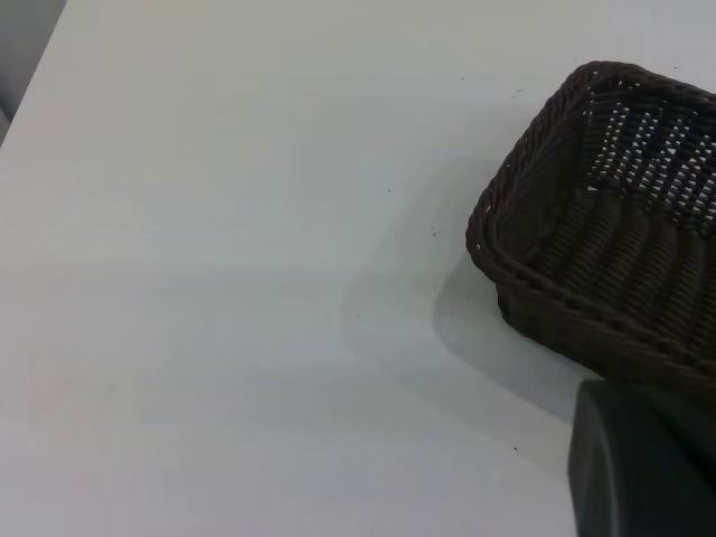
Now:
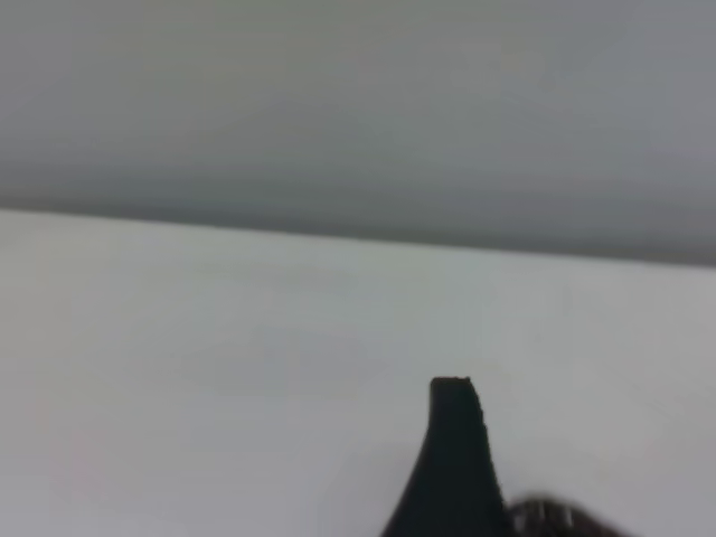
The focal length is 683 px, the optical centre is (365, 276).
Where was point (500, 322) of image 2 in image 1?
[562, 16]
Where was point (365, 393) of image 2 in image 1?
[441, 67]
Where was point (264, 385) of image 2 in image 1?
[355, 63]
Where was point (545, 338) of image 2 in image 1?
[603, 26]
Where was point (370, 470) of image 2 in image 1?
[448, 116]
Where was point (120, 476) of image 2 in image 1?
[244, 118]
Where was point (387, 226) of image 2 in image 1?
out of view
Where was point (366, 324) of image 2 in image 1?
[440, 21]
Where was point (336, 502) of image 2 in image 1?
[419, 136]
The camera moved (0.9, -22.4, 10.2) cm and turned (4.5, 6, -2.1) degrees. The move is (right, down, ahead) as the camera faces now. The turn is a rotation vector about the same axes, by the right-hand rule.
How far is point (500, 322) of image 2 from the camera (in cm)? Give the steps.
Same point in image 1: (562, 16)
Lens distortion: small
Corrected for the turn = (562, 16) rotated by (-4.5, -6, 2.1) degrees = (490, 87)
Parallax in y = 87 − 322 = -235 px
Pixels from centre = 87 − 276 = -189 px
Depth = (focal length × move down − pixels from centre × move ahead) ÷ parallax = (683 × (-22.4) − (-189) × 10.2) ÷ (-235) = (-15299.2 − (-1927.8)) ÷ (-235) = -13371.4 ÷ (-235) = 56.9 cm
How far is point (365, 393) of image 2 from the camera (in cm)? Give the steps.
Same point in image 1: (441, 67)
Lens distortion: small
Corrected for the turn = (441, 67) rotated by (-4.5, -6, 2.1) degrees = (375, 127)
Parallax in y = 127 − 393 = -266 px
Pixels from centre = 127 − 276 = -149 px
Depth = (focal length × move down − pixels from centre × move ahead) ÷ parallax = (683 × (-22.4) − (-149) × 10.2) ÷ (-266) = (-15299.2 − (-1519.8)) ÷ (-266) = -13779.4 ÷ (-266) = 51.8 cm
